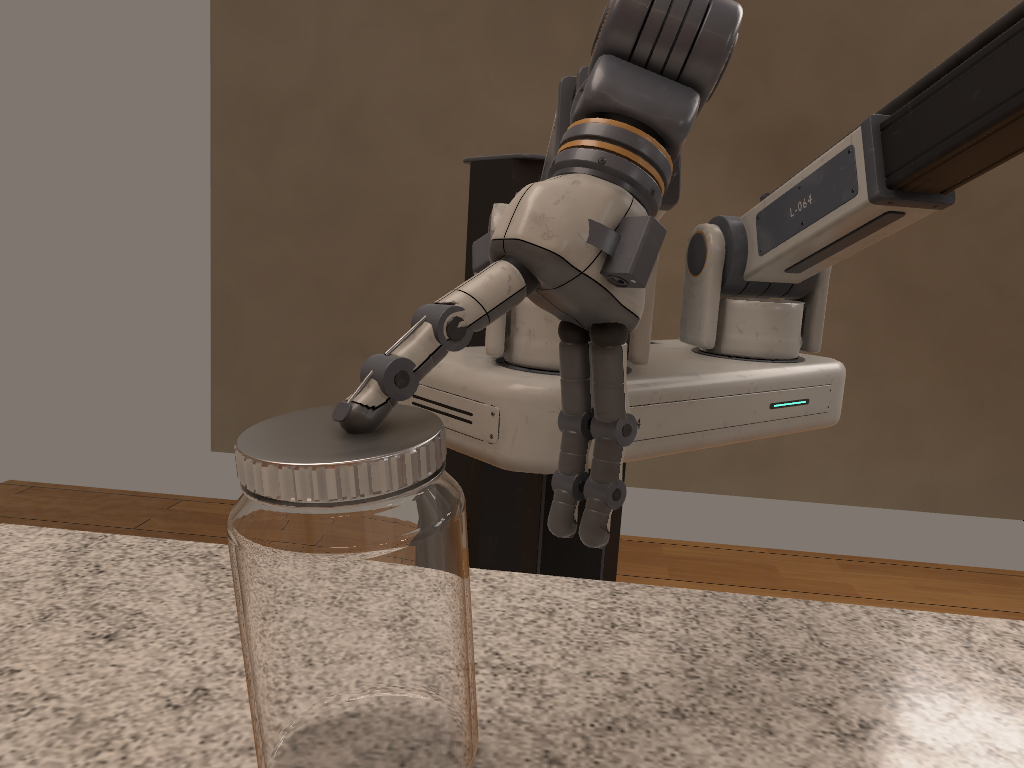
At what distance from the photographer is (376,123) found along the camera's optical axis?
4.074 m

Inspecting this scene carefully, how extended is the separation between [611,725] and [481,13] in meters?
4.033

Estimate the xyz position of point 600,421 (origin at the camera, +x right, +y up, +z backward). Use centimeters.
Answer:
(4.6, -1.9, -42.4)

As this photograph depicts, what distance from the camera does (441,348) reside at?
35.0cm

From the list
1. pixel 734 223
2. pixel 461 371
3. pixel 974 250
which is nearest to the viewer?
pixel 461 371

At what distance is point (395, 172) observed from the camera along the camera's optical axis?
4103 mm

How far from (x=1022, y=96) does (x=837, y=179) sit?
0.730 feet

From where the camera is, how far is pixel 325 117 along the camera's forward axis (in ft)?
13.433

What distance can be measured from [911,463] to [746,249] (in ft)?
11.601

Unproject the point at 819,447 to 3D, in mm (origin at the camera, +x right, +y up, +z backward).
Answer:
(1546, -319, -4108)

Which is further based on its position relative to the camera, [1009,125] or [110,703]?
[1009,125]

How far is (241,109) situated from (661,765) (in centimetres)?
429.9

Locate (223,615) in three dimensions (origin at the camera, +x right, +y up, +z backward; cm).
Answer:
(-18.5, -14.8, -52.3)

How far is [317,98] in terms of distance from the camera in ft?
13.397

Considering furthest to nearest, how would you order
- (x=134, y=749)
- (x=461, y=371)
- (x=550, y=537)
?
(x=550, y=537), (x=461, y=371), (x=134, y=749)

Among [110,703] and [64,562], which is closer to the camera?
[110,703]

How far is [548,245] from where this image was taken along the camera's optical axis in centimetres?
37.1

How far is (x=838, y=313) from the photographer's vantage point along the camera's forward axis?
13.113 ft

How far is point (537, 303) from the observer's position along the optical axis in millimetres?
413

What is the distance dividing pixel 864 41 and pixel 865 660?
3.983 meters

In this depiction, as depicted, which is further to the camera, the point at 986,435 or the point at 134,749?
the point at 986,435

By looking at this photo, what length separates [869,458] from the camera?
4092 millimetres

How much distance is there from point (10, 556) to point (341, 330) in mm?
3723
